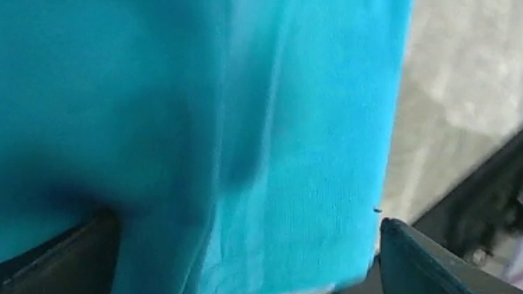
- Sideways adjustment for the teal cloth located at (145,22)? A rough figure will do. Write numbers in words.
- left twenty-three millimetres
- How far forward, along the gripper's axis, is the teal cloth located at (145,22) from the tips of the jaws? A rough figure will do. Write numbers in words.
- twenty-seven millimetres
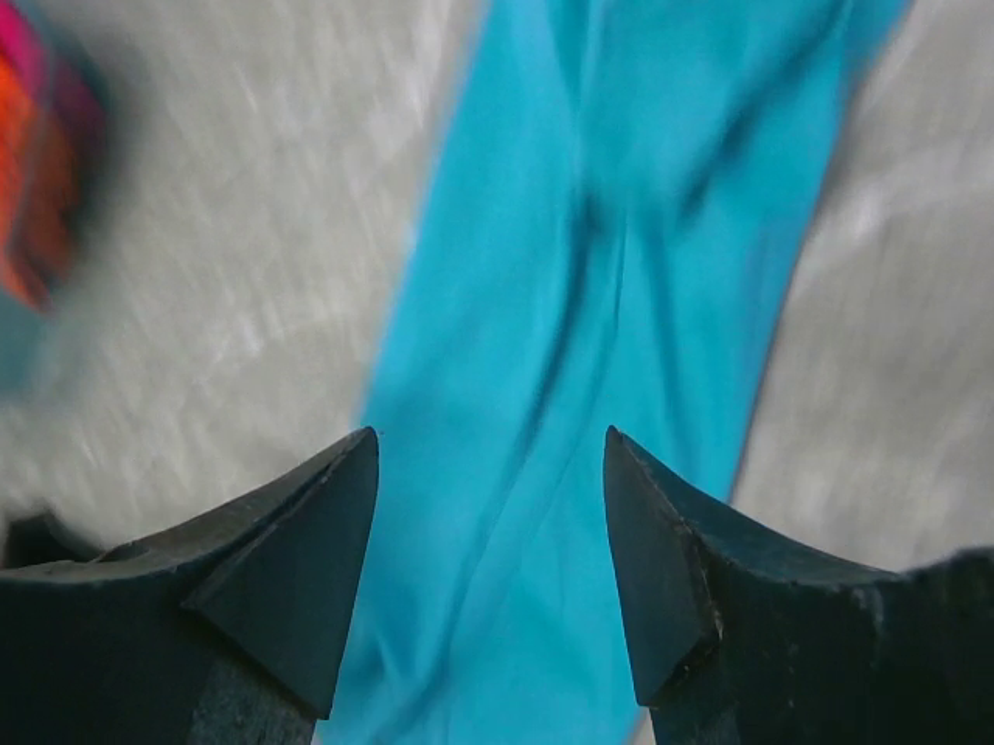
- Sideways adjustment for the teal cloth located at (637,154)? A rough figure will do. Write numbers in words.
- right sixty-seven millimetres
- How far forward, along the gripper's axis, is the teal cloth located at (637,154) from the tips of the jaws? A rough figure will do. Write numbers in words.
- one hundred ninety-six millimetres
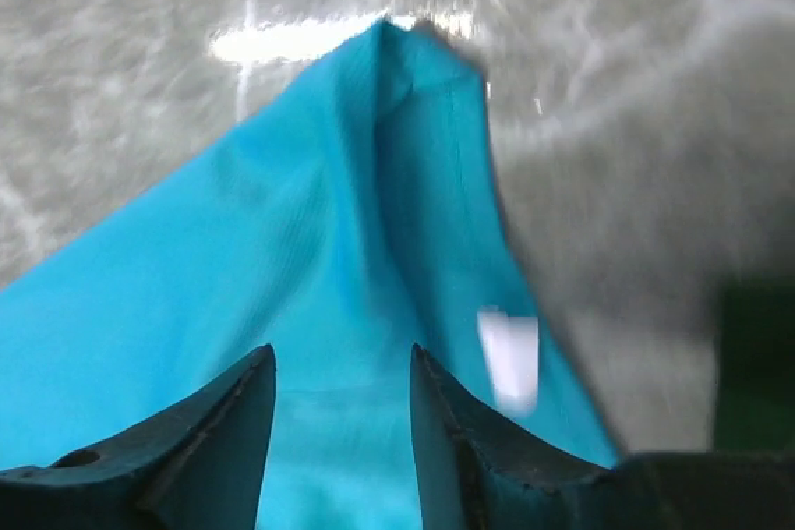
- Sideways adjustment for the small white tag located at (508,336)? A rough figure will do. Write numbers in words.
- right forty-nine millimetres
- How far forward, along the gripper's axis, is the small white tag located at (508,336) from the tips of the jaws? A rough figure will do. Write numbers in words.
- thirteen millimetres
